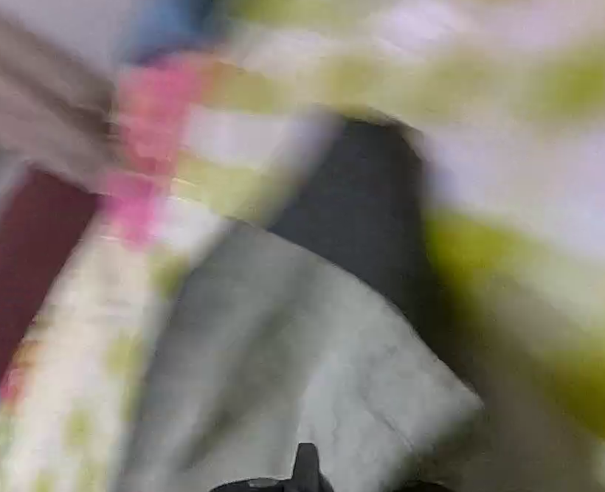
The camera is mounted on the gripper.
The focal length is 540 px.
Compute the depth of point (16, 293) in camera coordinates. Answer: approx. 2045 mm
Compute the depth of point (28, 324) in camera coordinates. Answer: approx. 2067 mm
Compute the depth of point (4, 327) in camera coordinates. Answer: approx. 2042 mm
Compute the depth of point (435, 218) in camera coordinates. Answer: approx. 257 mm
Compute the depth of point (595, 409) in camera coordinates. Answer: approx. 139 mm
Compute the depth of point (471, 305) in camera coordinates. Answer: approx. 206 mm
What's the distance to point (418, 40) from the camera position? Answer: approx. 349 mm
